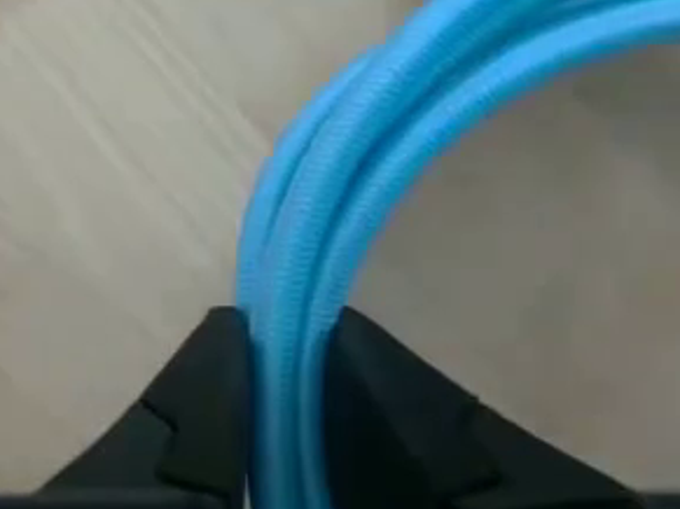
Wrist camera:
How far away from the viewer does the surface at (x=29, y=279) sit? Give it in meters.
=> 0.140
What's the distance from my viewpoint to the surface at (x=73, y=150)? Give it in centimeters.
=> 14.4
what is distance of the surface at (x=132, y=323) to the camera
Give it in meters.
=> 0.141
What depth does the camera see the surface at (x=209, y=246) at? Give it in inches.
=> 5.7
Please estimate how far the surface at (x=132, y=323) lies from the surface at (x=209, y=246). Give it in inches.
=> 0.8
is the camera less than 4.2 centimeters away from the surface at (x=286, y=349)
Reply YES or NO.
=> NO
